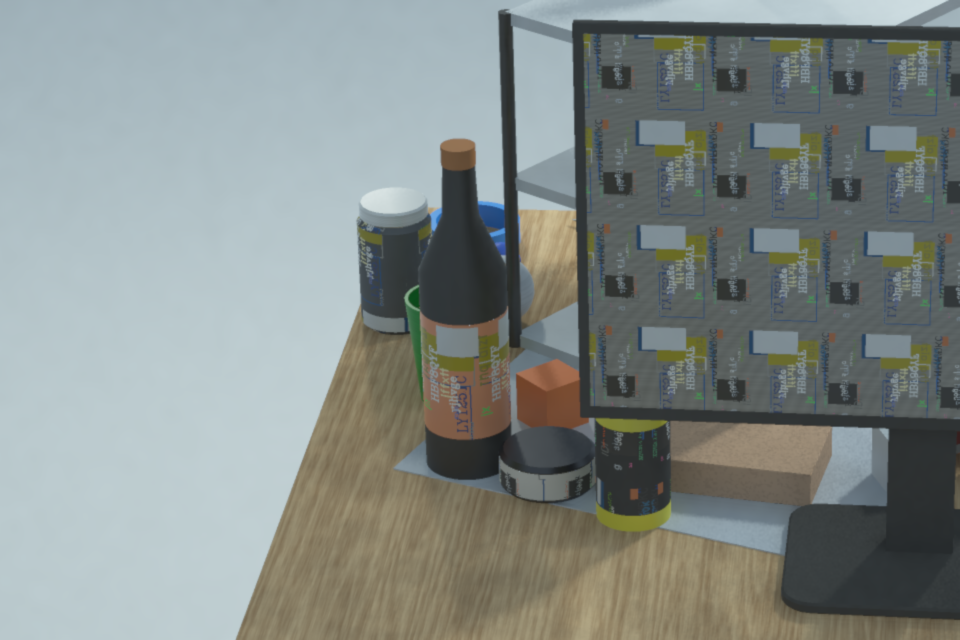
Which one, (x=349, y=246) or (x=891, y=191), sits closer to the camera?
(x=891, y=191)

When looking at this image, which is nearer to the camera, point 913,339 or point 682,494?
point 913,339

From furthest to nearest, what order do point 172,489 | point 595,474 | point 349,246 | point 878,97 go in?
1. point 349,246
2. point 172,489
3. point 595,474
4. point 878,97

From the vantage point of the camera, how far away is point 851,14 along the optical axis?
2979 millimetres

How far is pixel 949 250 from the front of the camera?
8.623 feet

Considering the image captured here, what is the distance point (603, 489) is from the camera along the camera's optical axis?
2825mm

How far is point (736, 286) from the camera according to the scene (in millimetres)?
2667

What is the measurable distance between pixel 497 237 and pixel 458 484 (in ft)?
1.56

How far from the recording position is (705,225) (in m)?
2.65

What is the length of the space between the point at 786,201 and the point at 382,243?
2.005 feet

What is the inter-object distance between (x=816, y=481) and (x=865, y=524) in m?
0.08

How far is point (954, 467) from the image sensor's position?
272.2 cm

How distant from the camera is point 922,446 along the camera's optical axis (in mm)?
2718

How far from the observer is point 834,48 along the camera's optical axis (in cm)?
256.9

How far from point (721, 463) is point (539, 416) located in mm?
200

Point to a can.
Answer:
[547,464]

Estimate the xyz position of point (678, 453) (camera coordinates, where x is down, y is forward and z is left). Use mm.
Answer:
(115, 2885, -171)

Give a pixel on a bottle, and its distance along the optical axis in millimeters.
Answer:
[633,473], 2803 millimeters

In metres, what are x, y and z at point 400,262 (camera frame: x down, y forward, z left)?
(-0.054, 3.149, 0.075)
